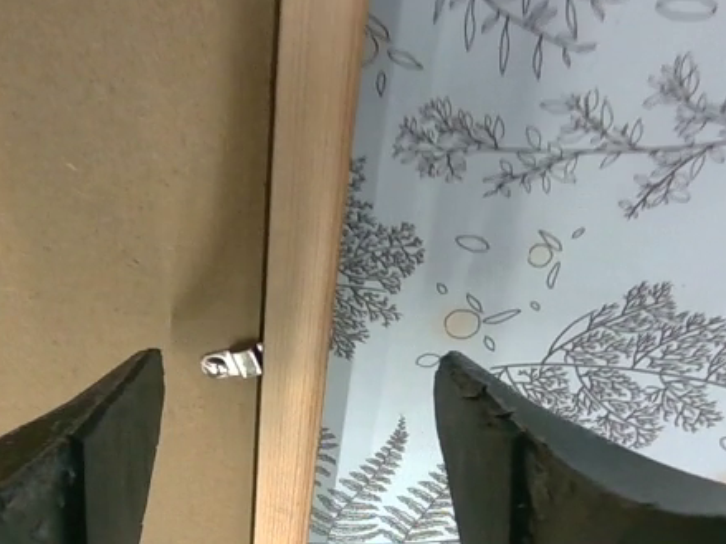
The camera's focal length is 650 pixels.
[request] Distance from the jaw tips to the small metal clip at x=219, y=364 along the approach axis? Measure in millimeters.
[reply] The remaining forward travel before the fingers are even with the small metal clip at x=219, y=364 is 10 mm.
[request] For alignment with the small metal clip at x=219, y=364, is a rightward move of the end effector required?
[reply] no
